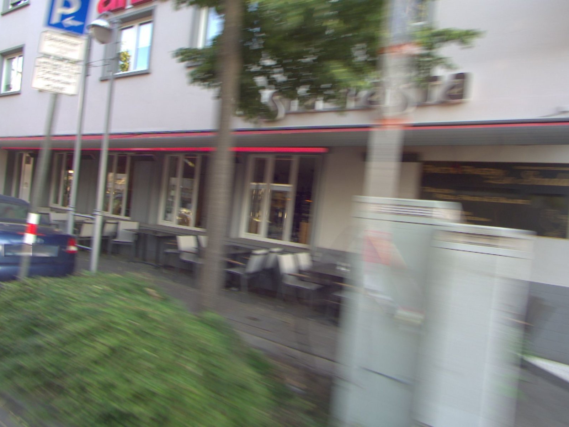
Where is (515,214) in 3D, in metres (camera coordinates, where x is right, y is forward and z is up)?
(3.30, 5.20, -0.02)

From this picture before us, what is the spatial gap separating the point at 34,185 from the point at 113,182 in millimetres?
3785

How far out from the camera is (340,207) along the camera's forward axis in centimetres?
640

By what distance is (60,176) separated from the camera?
37.5ft

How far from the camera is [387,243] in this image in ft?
6.11

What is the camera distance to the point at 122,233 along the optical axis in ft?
28.0

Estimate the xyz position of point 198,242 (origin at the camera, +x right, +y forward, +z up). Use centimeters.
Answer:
(-196, 786, -64)

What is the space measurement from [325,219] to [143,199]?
4892 millimetres

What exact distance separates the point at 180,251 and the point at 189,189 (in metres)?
8.67

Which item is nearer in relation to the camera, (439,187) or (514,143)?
(514,143)

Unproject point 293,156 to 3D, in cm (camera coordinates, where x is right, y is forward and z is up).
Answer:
(18, 714, 111)

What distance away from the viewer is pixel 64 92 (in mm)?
3350

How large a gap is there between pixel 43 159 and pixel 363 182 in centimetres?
1044

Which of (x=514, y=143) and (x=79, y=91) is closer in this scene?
(x=79, y=91)

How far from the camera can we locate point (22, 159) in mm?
12574

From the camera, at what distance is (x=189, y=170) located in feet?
48.8

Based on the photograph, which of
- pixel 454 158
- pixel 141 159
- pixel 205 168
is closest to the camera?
pixel 454 158

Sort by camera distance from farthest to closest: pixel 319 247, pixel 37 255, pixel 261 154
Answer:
pixel 261 154, pixel 319 247, pixel 37 255

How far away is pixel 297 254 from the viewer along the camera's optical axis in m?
6.64

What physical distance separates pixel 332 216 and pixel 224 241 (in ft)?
11.2

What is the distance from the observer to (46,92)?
3.35m

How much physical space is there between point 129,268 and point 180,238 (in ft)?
5.45

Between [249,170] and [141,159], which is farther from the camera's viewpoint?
[141,159]
